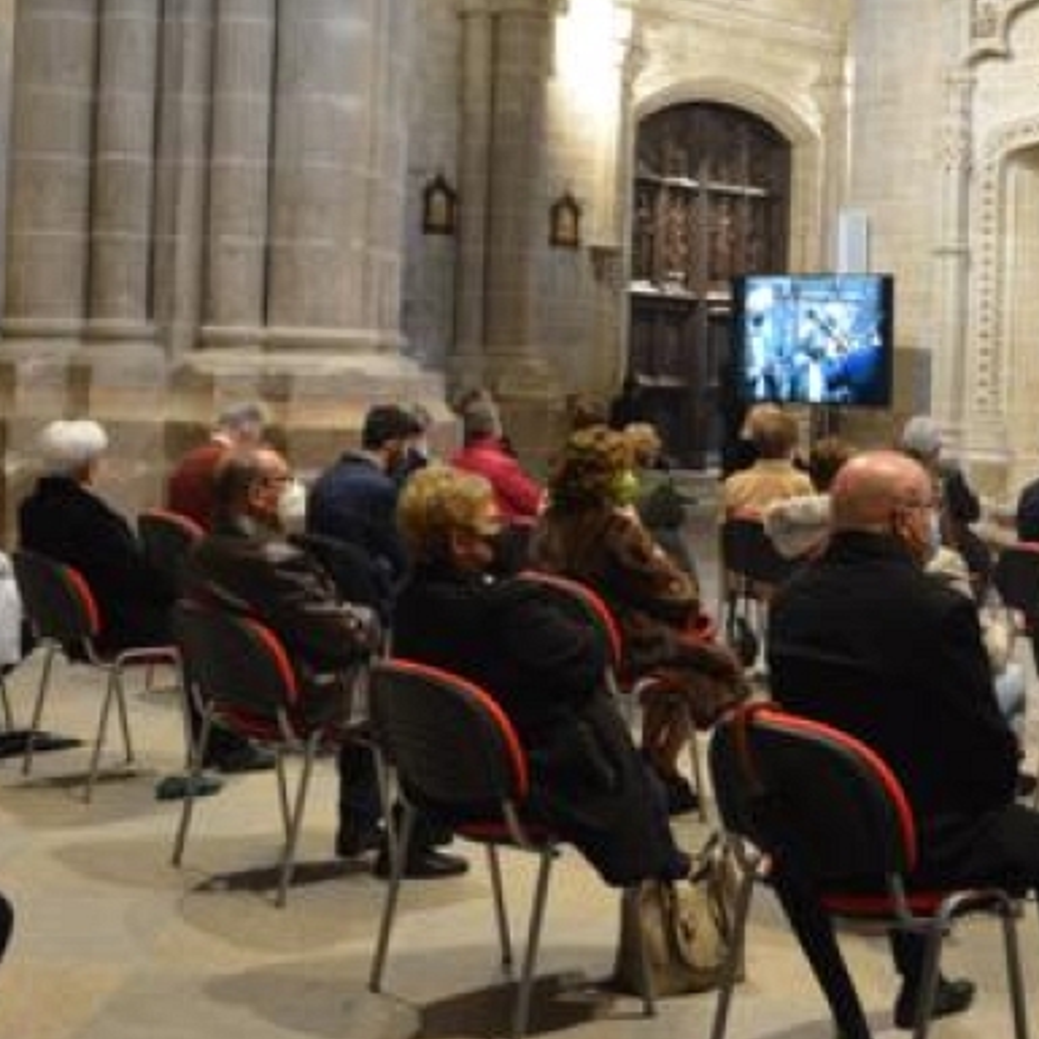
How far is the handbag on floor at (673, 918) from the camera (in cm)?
469.1
